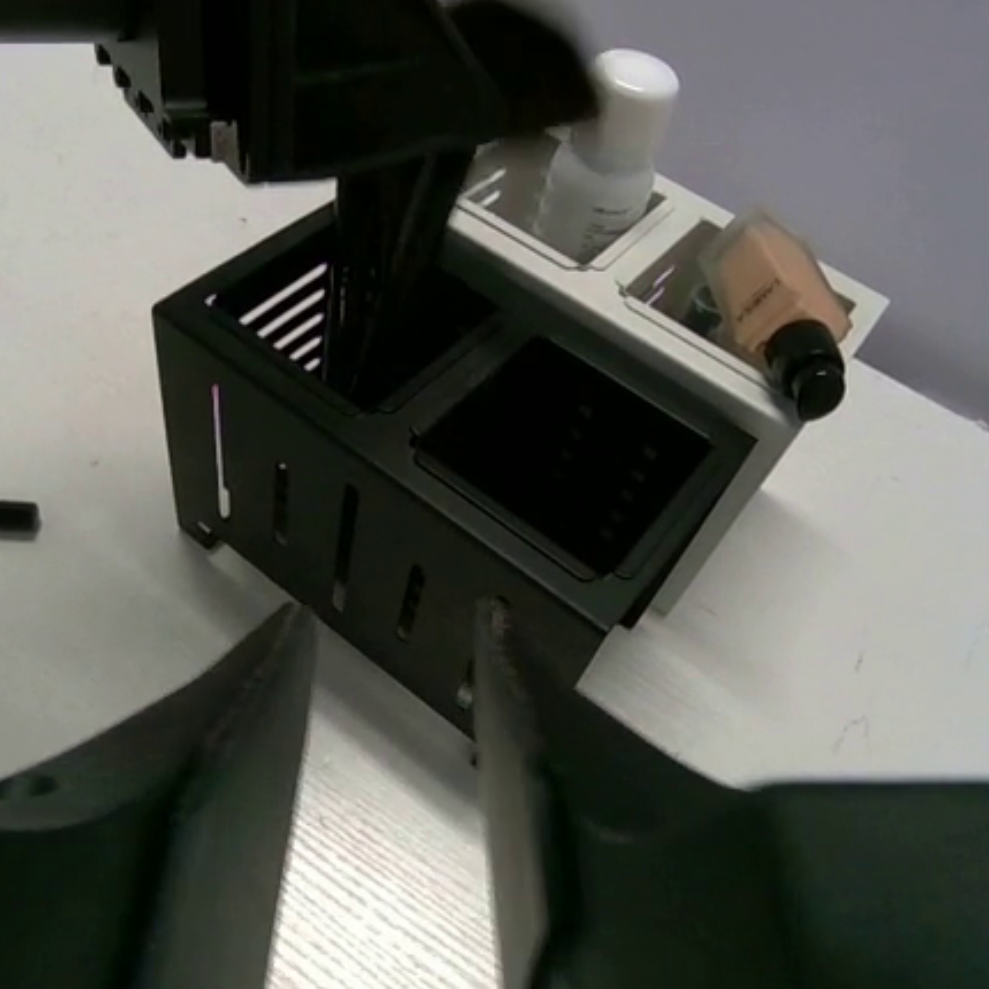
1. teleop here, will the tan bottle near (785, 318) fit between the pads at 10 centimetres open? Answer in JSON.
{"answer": true}
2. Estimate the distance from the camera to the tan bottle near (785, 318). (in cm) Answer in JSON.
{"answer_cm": 32.2}
